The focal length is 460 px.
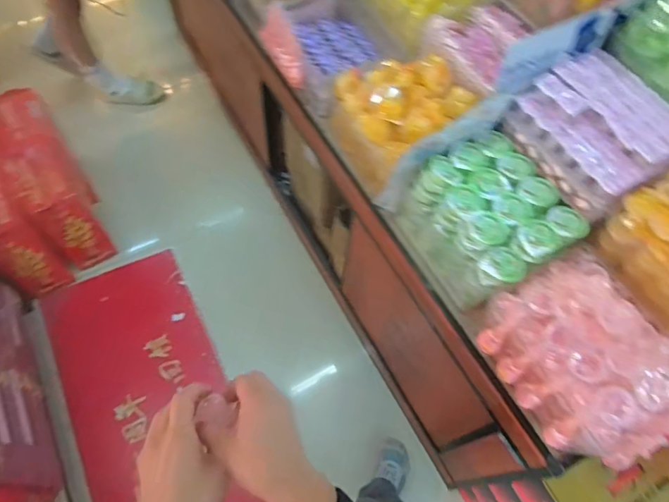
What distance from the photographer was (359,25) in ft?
4.09

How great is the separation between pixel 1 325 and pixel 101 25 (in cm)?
119.3

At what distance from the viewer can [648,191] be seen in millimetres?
790

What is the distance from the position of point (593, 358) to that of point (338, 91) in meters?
0.74

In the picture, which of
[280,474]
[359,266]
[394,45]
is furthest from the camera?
[359,266]

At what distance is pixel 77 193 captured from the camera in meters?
1.37

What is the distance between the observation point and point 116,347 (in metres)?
1.49

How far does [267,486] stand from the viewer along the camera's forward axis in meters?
0.40

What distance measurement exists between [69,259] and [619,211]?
154.1cm

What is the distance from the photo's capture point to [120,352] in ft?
4.87

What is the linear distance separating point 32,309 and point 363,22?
4.368 ft

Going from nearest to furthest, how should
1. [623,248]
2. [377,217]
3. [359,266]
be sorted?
1. [623,248]
2. [377,217]
3. [359,266]

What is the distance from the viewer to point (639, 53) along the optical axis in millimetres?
883

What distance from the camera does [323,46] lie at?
1173 millimetres

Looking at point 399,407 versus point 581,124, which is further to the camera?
point 399,407

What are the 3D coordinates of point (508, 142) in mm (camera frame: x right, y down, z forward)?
(357, -223, 936)

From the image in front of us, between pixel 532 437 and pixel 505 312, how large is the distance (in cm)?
23.3

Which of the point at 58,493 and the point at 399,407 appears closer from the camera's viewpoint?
the point at 58,493

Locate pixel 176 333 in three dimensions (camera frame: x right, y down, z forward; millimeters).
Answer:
(-532, 277, 1538)

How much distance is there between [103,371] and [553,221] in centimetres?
136.2

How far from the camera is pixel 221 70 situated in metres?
1.93

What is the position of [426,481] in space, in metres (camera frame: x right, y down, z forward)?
(0.267, 0.670, 1.329)

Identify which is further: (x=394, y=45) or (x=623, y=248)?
(x=394, y=45)
